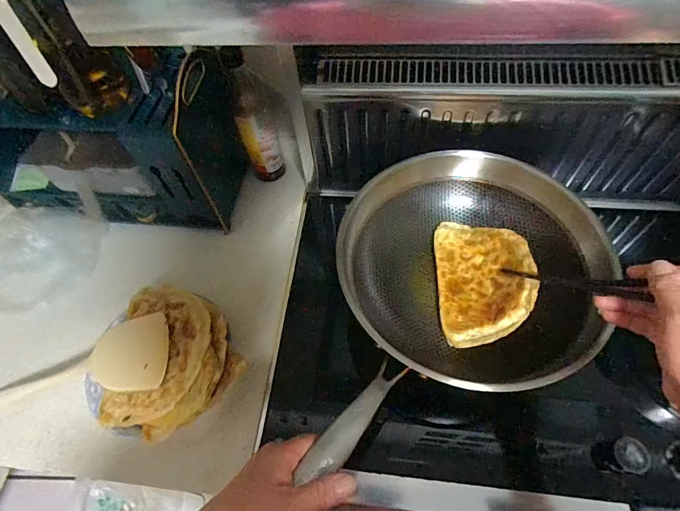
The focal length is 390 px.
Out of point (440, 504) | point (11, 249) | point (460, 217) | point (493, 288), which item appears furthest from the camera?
point (440, 504)

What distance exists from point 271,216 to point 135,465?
0.423m

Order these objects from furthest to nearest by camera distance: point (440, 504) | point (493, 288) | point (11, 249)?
1. point (440, 504)
2. point (11, 249)
3. point (493, 288)

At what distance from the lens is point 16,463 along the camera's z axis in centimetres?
54.4

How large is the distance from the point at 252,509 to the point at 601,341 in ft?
1.232

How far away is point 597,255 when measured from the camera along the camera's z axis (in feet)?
1.618

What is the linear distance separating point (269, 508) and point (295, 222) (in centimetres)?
47.1

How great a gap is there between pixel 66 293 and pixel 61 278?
0.029 metres

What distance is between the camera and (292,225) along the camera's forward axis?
69.1 centimetres

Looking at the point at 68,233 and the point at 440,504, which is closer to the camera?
the point at 68,233

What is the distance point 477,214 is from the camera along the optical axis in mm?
591

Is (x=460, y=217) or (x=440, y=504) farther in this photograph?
(x=440, y=504)

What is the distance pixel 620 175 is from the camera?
2.018 feet

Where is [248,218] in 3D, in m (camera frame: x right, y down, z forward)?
(-0.167, -0.067, 0.708)

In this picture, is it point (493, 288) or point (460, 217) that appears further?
point (460, 217)

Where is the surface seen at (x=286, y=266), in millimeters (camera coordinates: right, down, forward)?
(-90, 18, 652)

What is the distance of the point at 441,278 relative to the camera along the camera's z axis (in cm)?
54.7

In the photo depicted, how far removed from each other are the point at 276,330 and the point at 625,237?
643mm

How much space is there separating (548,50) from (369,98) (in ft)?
0.806

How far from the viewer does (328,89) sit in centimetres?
55.3

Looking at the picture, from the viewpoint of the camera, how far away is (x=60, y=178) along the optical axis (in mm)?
639

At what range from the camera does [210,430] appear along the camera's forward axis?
52.8 cm

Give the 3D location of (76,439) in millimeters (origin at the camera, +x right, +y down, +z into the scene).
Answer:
(-363, 253, 538)
